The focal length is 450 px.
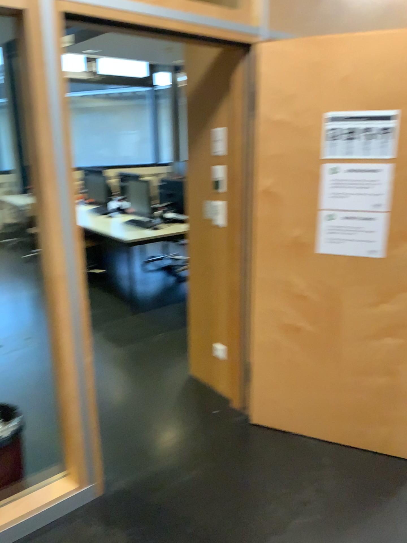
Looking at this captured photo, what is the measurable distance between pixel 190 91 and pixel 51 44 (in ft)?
3.69

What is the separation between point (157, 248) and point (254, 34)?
2.74 m

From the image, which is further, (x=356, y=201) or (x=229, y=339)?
(x=229, y=339)

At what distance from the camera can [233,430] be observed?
2.54 meters

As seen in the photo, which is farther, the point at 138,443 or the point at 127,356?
the point at 127,356

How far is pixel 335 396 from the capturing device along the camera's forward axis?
2.37 meters

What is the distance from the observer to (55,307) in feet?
5.93

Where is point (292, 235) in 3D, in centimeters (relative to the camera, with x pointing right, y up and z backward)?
(44, 15, -223)

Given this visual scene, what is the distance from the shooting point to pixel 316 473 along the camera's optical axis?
7.27 ft

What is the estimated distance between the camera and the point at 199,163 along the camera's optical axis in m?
2.61

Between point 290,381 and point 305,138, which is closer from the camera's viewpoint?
point 305,138

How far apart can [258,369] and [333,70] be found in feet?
5.05

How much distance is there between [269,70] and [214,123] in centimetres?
47

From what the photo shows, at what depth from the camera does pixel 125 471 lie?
7.34 ft

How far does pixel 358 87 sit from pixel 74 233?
1358 millimetres

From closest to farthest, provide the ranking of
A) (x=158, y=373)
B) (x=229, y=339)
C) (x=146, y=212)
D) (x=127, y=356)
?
(x=229, y=339)
(x=158, y=373)
(x=127, y=356)
(x=146, y=212)

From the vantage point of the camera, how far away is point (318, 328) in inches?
90.8

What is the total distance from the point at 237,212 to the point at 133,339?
178 cm

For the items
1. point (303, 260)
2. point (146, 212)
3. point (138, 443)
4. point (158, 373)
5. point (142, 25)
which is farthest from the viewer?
point (146, 212)

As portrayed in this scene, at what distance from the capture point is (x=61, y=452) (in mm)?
1988

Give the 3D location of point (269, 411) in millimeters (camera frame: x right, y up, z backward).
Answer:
(375, -821, -2541)

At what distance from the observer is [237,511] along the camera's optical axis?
200 cm

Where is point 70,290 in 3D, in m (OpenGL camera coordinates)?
(-0.54, -0.10, -1.83)
